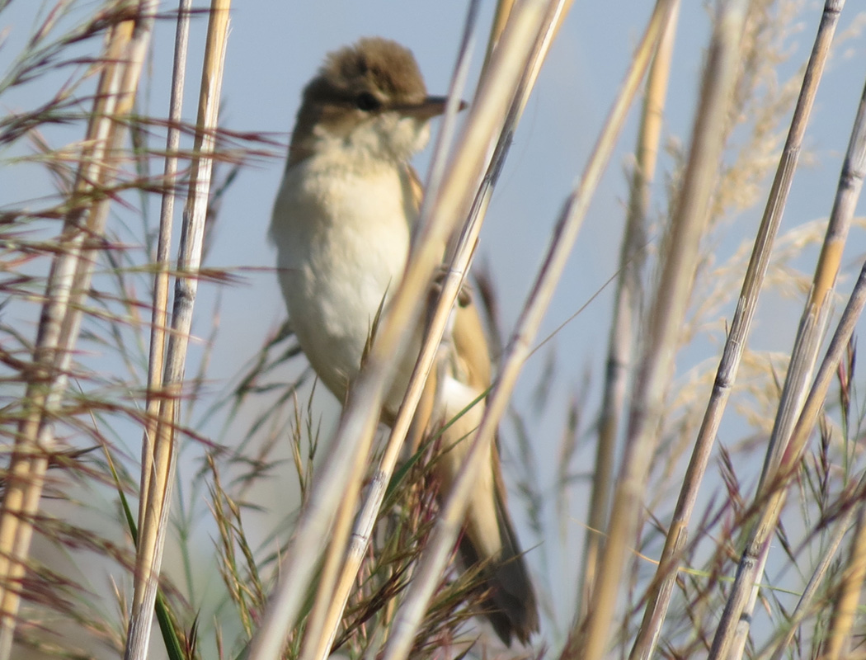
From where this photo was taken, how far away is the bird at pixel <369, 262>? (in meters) Looks like 0.439 m.
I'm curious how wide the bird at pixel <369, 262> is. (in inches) Something like 2.0 in.
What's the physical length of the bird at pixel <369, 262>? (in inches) 7.0 in end to end.
